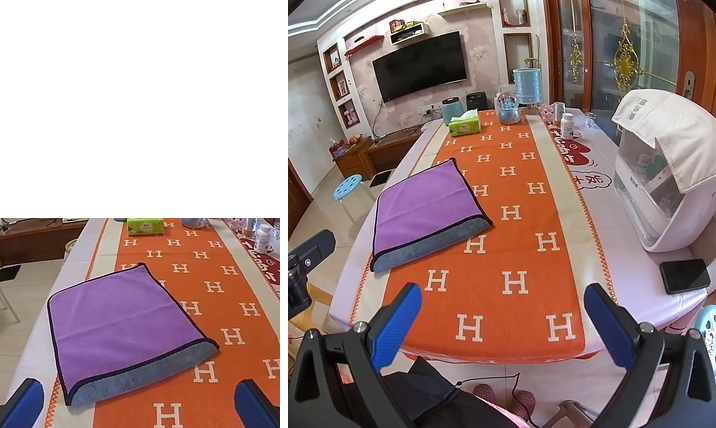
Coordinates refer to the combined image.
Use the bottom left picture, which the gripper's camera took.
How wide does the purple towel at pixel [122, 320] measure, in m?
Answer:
Around 0.299 metres across.
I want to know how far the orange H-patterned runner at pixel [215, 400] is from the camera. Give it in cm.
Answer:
Depth: 36.8 centimetres.
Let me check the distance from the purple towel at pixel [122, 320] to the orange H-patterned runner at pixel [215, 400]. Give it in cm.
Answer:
About 26.0 centimetres.
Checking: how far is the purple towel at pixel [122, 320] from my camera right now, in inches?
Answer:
It's about 20.4 inches away.
